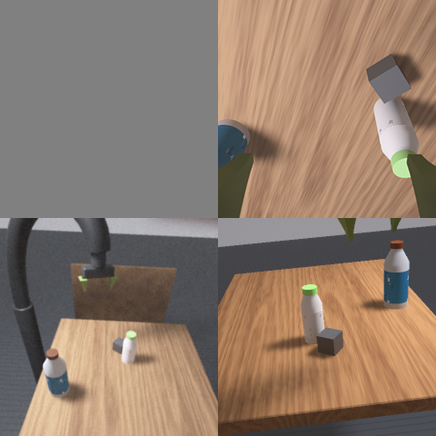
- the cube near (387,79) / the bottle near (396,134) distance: 6.8 centimeters.
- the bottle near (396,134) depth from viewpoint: 29.4 centimeters.
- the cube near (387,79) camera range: 31.0 centimeters.
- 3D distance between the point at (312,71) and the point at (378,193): 27.3 centimeters.
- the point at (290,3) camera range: 30.4 centimeters.
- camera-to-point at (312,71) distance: 35.0 centimeters.
